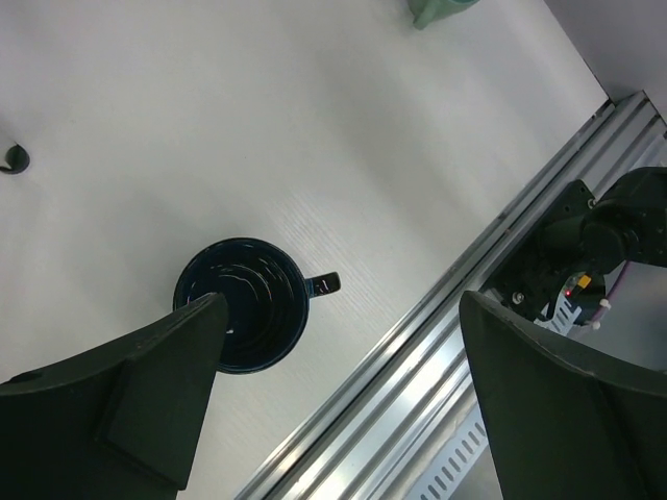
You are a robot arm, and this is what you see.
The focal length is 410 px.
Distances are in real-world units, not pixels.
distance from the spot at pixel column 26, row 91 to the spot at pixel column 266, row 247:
23.2 cm
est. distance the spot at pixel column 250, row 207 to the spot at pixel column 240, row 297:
8.2 cm
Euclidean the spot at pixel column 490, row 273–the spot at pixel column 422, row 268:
8.3 cm
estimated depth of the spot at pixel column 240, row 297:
33.1 cm
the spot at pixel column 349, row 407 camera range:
37.0 cm
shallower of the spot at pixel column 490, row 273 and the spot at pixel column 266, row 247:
the spot at pixel column 266, row 247
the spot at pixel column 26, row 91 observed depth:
31.3 cm
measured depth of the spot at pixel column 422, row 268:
41.6 cm
